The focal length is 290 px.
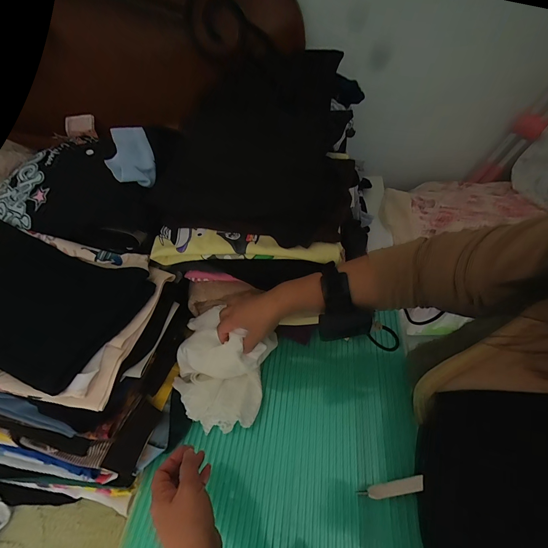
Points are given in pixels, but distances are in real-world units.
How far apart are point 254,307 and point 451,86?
575 mm

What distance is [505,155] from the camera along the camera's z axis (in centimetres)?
80.7

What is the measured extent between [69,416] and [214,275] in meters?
0.288

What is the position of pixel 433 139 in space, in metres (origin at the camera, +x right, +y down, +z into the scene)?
(0.447, -0.378, 0.817)

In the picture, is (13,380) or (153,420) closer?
(13,380)

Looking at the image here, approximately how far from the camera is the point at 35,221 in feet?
1.610

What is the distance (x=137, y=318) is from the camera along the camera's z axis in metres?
0.450

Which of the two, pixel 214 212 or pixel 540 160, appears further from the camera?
pixel 540 160

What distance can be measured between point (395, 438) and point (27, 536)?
612 millimetres

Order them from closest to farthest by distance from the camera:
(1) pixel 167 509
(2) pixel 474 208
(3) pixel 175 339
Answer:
(1) pixel 167 509, (3) pixel 175 339, (2) pixel 474 208

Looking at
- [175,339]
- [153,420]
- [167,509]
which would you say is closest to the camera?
[167,509]

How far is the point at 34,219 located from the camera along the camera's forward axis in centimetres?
49.0

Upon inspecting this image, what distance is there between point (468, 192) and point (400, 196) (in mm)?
167

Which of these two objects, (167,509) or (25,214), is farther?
(25,214)

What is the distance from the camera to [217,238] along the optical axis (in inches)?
18.87

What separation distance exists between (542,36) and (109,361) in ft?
2.957

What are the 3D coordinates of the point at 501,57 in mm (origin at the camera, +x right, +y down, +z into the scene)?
(404, -386, 518)

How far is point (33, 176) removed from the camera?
1.679 feet

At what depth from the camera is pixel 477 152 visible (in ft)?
2.975

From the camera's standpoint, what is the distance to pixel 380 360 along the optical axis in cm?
51.1

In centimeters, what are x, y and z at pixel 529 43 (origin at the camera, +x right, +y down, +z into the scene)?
(46.0, -41.5, 52.4)

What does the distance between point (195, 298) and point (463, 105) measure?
730 mm

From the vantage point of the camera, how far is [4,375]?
38.4cm
